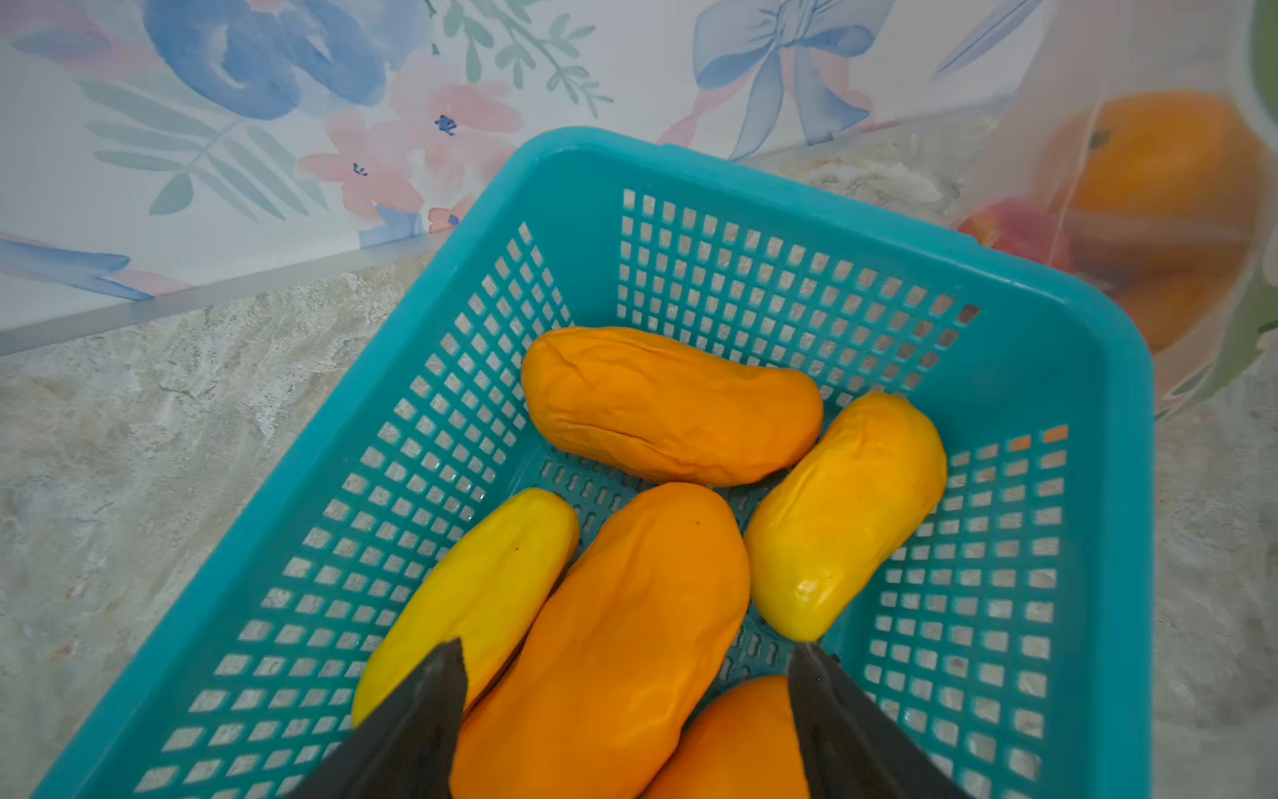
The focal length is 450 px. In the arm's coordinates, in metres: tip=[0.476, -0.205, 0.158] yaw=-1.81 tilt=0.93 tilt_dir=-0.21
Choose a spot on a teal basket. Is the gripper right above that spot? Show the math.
Teal basket: at (830, 206)
Where the gripper would land: (639, 652)
Offset right in the image ~ 0.085 m
Offset up in the image ~ 0.160 m
Image right, in the arm's axes = (cos(yaw), sin(yaw)) = (cos(-1.81), sin(-1.81)) = (-0.237, -0.972)
Image up, in the arm's axes = (-sin(yaw), cos(yaw)) = (0.972, -0.237)
Move = offset right * image right + offset up * image up = 0.085 * (-0.237, -0.972) + 0.160 * (0.972, -0.237) = (0.135, -0.121) m
Target = tip + move = (0.476, -0.205) + (0.135, -0.121) = (0.611, -0.326) m
Length of the move = sqrt(0.135**2 + (-0.121)**2) = 0.181 m
Lined up (within 0.02 m)? 0.181 >= 0.02, so no
